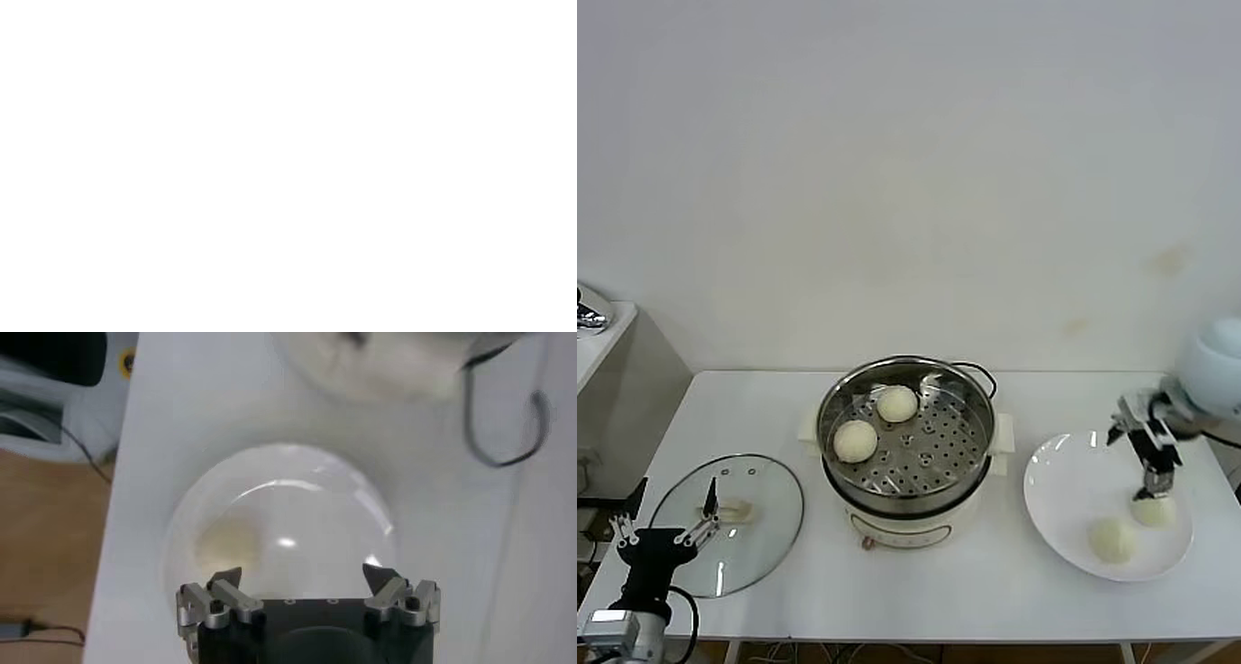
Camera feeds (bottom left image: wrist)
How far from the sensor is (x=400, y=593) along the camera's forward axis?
17.0 cm

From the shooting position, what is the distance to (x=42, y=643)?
1.04 m

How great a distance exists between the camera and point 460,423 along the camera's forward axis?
45.1 centimetres

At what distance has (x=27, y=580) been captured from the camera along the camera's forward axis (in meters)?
1.02

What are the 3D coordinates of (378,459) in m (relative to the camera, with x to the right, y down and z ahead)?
(0.126, -0.063, 0.429)

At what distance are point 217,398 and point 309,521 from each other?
203mm

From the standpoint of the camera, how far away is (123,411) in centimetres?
81.6

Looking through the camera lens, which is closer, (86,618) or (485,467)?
(485,467)

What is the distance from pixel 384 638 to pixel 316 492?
279mm

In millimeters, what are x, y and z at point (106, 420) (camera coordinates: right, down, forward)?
(-506, -227, 810)

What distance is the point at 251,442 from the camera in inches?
15.51

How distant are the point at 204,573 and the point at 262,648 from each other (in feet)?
0.90

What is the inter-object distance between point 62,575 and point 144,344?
103.2 cm

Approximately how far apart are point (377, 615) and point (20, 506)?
4.244ft

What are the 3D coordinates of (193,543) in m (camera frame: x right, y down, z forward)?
(-0.124, 0.050, 0.378)

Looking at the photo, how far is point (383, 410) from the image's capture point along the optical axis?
426 mm

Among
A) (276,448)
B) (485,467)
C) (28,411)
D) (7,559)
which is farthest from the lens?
(7,559)

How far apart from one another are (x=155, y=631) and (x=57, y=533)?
36.13 inches

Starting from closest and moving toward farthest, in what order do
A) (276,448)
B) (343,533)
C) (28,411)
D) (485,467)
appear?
(276,448) → (343,533) → (485,467) → (28,411)

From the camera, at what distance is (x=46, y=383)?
779 millimetres

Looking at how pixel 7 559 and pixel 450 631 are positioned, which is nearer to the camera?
pixel 450 631

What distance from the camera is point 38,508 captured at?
101.8 cm
